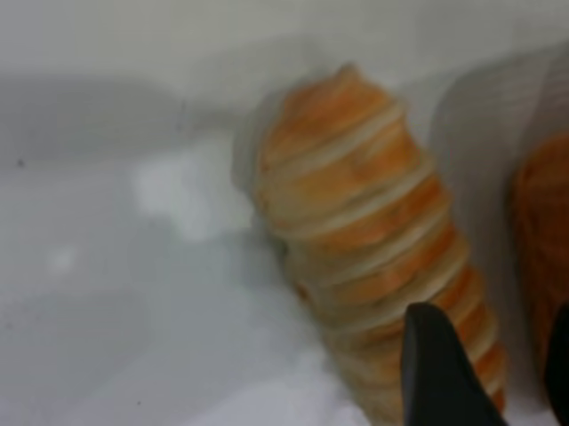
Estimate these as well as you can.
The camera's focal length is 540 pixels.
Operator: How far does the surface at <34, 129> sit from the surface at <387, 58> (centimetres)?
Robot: 13.7 cm
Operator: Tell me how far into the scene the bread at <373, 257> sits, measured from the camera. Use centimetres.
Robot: 17.9 cm
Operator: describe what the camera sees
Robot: A blurry close-up of a long orange-brown item with pale diagonal stripes, resting on a whitish surface with soft shadows. Part of another orange-brown item shows at the right edge. Dark gripper fingers come in from the bottom right.
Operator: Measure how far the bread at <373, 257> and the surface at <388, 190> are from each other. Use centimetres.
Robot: 2.3 cm
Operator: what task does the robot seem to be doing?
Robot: Possibly reaching for a bread-like item
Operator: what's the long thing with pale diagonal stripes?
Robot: It looks like a scored loaf of bread, possibly a toy one.
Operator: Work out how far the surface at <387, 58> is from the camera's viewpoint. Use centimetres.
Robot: 22.6 cm
